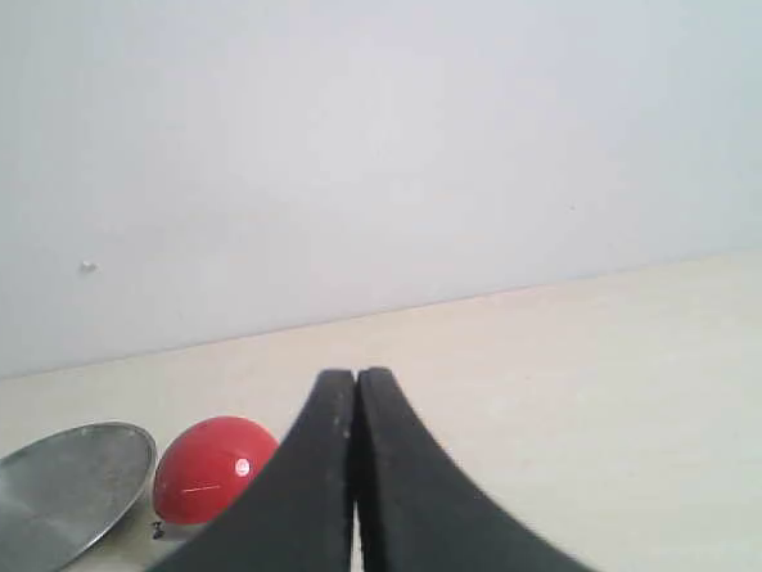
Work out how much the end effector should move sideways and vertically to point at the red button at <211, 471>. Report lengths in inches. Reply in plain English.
3.4 inches to the left and 8.2 inches down in the end effector's frame.
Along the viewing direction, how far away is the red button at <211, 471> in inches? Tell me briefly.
Close to 16.1 inches.
